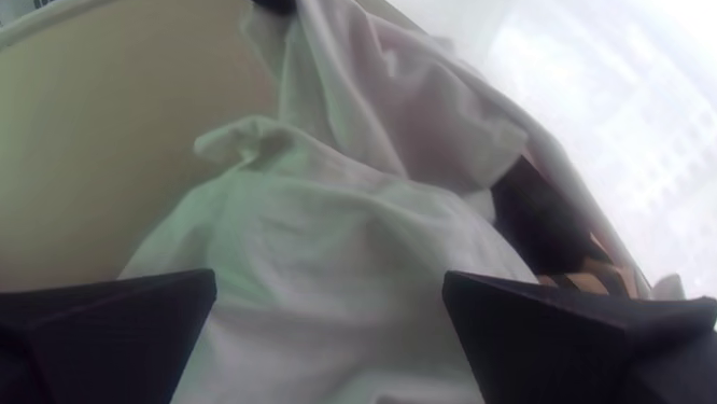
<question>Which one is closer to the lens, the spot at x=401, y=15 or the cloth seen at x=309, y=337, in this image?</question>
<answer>the cloth seen at x=309, y=337</answer>
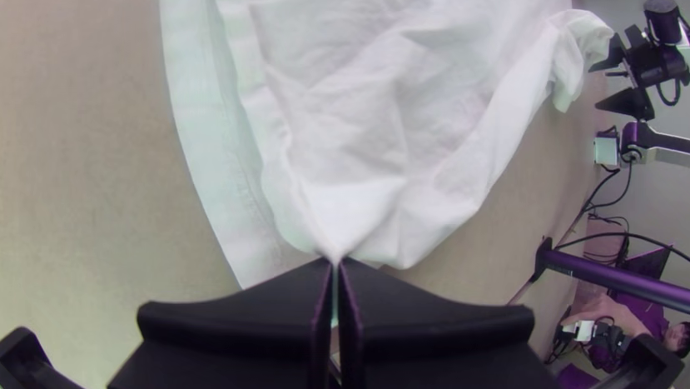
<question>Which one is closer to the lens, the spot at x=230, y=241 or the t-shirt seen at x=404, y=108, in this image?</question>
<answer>the spot at x=230, y=241</answer>
